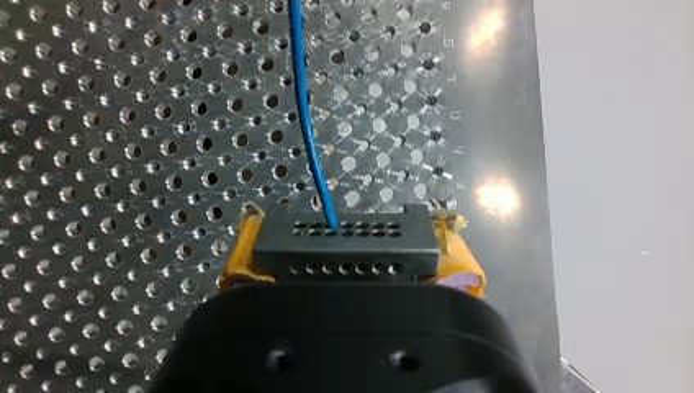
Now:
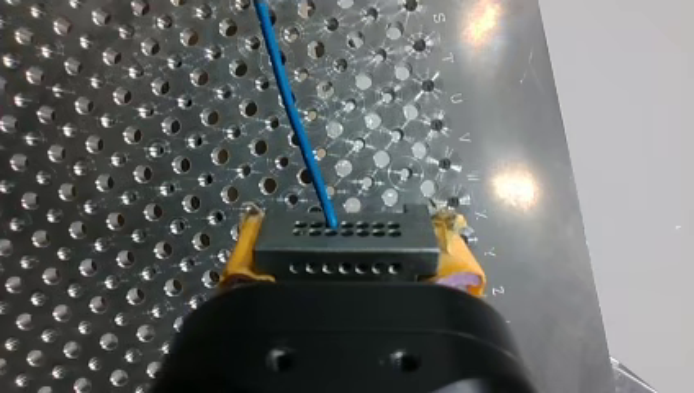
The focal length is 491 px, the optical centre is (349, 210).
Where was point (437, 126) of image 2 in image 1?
[435, 137]
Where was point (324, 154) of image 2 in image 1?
[333, 150]
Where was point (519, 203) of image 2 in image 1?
[498, 213]
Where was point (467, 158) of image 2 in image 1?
[457, 169]
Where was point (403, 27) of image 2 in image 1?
[416, 46]
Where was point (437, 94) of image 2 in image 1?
[439, 109]
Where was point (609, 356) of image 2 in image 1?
[560, 355]
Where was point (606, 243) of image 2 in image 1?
[569, 256]
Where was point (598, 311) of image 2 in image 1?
[554, 315]
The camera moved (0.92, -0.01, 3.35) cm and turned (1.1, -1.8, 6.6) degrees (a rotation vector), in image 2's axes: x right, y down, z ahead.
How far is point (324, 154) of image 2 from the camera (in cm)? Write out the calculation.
Match in image 1: (333, 150)
Lens distortion: small
Without the rotation = (333, 150) rotated by (-1.1, 1.8, -6.6) degrees = (342, 161)
Shift in x = 342 - 324 = 18 px
Pixels from centre = 342 - 349 = -7 px
Depth = (focal length * move right - pixels from centre * move ahead) / shift = (491 * 0.92 - (-7) * 3.35) / 18 = (451.72 - (-23.45)) / 18 = 475.17 / 18 = 26.4 cm
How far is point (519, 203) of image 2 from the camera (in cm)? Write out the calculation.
Match in image 1: (498, 213)
Lens distortion: small
Without the rotation = (498, 213) rotated by (-1.1, 1.8, -6.6) degrees = (515, 204)
Shift in x = 515 - 519 = -4 px, too small to triangulate
Depth by eye ~ 26.6 cm
